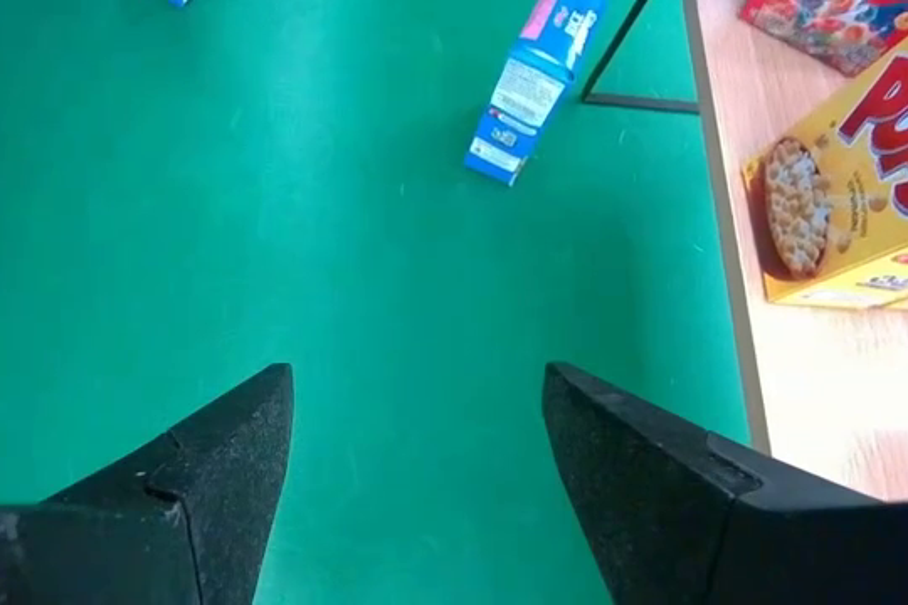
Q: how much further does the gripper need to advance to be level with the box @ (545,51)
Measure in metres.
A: 0.242 metres.
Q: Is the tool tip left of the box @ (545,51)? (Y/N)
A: Y.
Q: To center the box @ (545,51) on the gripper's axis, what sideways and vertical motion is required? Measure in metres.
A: 0.081 metres to the right, then 0.080 metres up.
